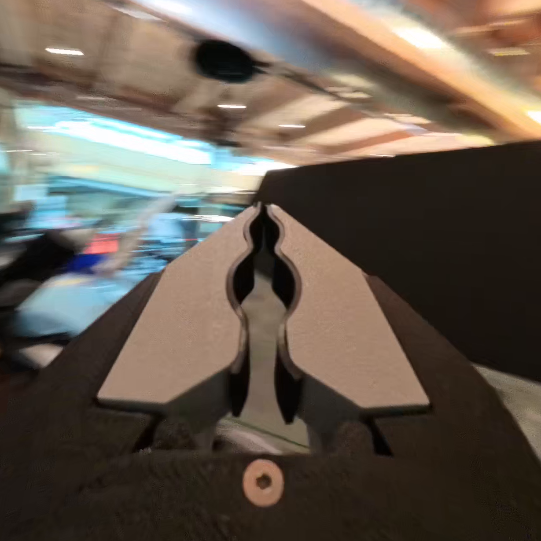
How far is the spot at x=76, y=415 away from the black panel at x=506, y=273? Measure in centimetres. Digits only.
28.1
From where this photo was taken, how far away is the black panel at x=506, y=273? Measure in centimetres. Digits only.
25.7
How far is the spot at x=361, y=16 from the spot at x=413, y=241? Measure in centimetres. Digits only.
291.6
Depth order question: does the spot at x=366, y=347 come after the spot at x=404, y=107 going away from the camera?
No.
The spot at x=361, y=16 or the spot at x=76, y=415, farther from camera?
spot at x=361, y=16
